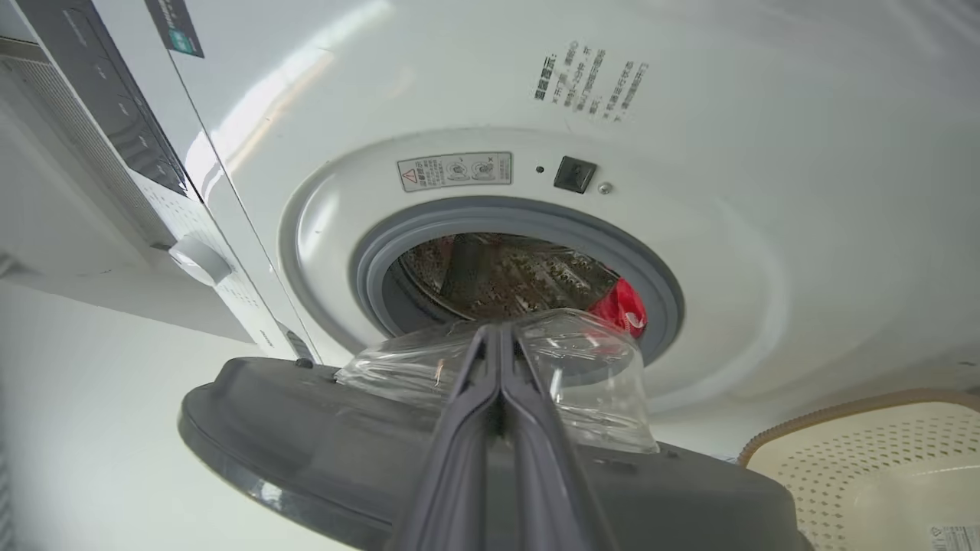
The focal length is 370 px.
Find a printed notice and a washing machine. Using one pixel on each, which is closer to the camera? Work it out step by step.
Printed notice: at (461, 169), depth ≈ 25.7 cm
Washing machine: at (709, 150), depth ≈ 19.4 cm
Compare the depths: 19.4 < 25.7
Closer to the camera: washing machine
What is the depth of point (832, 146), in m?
0.179
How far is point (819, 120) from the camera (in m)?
0.171
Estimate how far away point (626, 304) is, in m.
0.423
